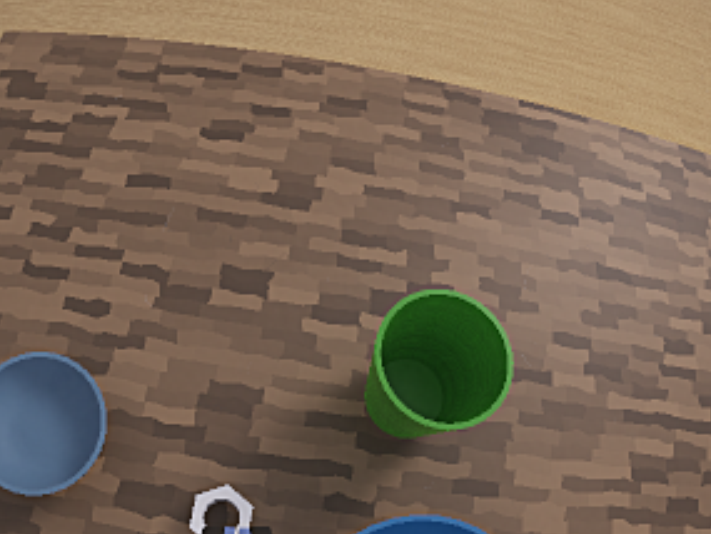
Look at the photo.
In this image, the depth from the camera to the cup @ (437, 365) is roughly three hundred ninety-five millimetres.
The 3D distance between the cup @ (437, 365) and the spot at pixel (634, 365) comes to one hundred fifty-eight millimetres.
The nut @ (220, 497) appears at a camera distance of three hundred thirty-five millimetres.
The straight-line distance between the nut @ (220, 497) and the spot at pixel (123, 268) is one hundred sixty-two millimetres.
